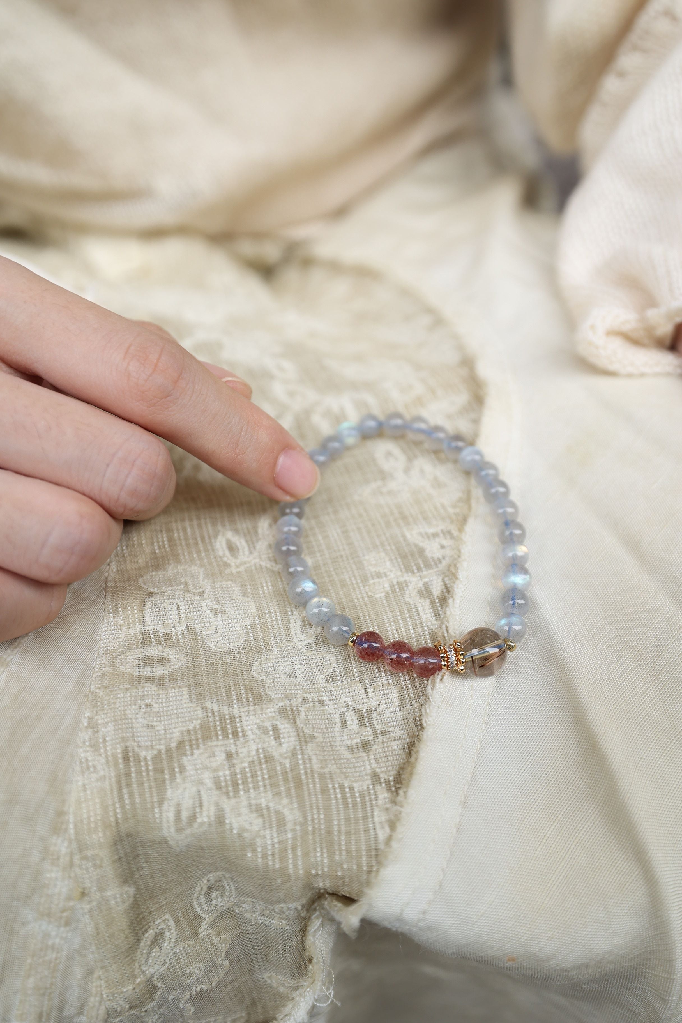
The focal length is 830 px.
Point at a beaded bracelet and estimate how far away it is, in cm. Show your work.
Pixel: (399, 652)
Edge pixels: (325, 439), (497, 670)
Size in pixels = sqrt((497 - 325)^2 + (670 - 439)^2) = 288 px
Physical size: about 6.6 cm
Depth = focal length * physical size / size in pixels = 830 * 6.6 / 288 = 19.0 cm
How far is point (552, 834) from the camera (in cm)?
16.3
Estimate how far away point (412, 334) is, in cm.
26.3
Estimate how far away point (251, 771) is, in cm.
16.3
